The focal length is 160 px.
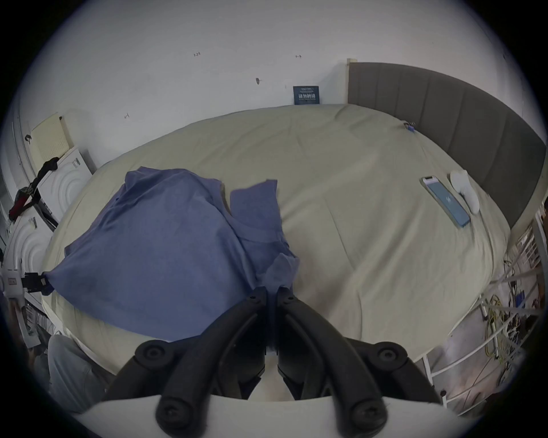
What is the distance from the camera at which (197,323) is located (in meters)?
0.135

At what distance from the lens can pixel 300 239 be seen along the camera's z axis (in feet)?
0.647

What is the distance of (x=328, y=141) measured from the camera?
1.207ft

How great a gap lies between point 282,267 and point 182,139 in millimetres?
713

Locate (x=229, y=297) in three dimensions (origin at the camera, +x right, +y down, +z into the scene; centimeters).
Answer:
(-4.5, 8.0, 14.9)

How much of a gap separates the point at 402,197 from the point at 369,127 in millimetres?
336

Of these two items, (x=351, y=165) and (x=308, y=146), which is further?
(x=308, y=146)

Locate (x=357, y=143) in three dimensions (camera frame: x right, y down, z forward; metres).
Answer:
(0.213, -0.194, 0.349)

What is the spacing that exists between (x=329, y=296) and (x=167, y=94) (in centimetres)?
128.0

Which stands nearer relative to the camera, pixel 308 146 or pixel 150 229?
pixel 150 229

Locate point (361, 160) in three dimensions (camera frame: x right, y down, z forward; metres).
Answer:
(0.185, -0.126, 0.299)

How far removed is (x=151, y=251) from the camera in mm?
198

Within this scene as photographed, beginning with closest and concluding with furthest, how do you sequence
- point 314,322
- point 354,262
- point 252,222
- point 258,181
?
point 314,322, point 354,262, point 252,222, point 258,181

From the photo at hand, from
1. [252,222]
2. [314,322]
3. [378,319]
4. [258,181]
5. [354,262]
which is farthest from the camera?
[258,181]

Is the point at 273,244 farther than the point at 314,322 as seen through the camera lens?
Yes

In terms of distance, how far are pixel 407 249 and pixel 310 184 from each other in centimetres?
18.1

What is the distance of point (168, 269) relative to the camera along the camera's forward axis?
178 millimetres

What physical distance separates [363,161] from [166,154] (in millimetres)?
616

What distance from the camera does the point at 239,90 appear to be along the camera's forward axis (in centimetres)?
78.9

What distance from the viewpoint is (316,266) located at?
0.172 metres

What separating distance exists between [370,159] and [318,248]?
0.254 meters

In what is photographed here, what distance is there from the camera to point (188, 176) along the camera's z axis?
0.296 meters

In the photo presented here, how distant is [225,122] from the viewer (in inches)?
25.00
